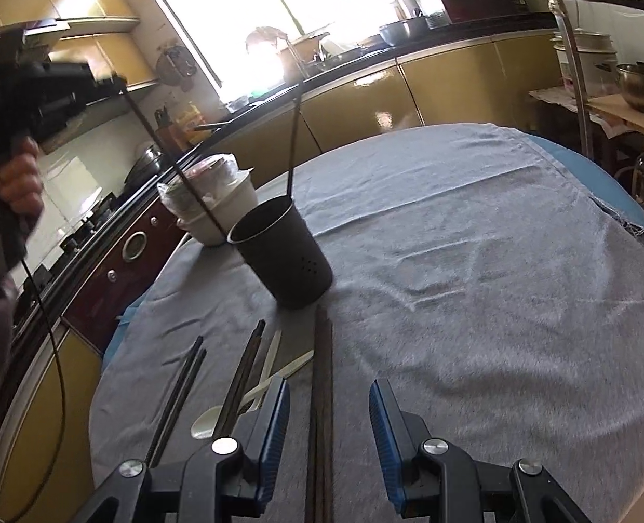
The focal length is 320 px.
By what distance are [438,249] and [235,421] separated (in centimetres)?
26.6

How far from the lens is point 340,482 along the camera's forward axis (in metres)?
0.181

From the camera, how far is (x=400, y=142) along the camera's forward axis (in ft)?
2.034

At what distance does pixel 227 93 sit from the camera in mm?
1646

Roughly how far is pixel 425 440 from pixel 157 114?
193.1 centimetres

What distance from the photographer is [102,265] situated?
0.622m

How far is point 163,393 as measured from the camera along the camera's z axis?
348mm

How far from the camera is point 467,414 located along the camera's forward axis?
0.181m

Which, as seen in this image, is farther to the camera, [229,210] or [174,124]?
[174,124]

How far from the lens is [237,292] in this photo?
44.4cm

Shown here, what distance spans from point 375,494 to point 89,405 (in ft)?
1.933

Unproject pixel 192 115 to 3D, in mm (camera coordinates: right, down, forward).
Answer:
(-728, -854, 1589)

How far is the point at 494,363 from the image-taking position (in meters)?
0.197

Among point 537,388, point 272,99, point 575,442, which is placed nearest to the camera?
point 575,442

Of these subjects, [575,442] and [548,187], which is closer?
[575,442]

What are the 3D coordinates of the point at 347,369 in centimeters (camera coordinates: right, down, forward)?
(2.2, 9.0, 25.7)

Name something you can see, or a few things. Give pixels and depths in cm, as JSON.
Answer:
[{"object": "pale glossy spoon", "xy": [248, 393], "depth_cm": 27.4}]
